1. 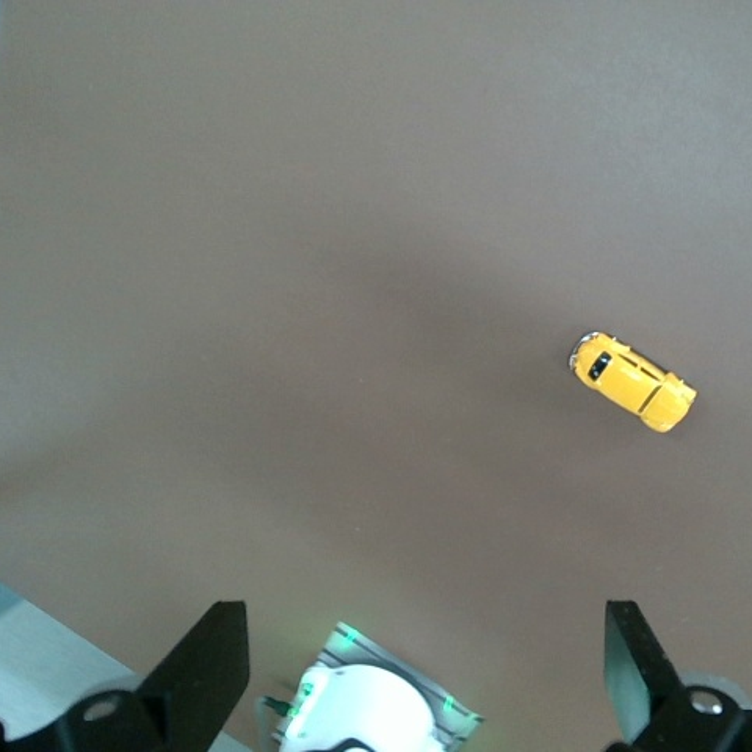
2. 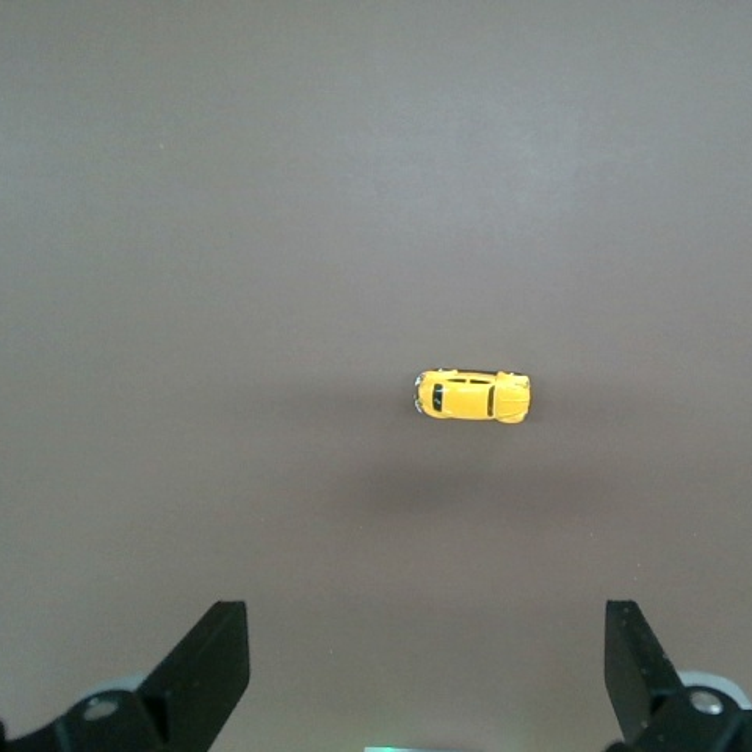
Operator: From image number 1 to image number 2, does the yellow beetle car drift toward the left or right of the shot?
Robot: left
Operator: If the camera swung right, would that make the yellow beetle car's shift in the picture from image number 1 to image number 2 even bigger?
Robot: yes
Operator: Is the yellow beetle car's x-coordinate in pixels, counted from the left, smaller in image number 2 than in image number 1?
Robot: yes
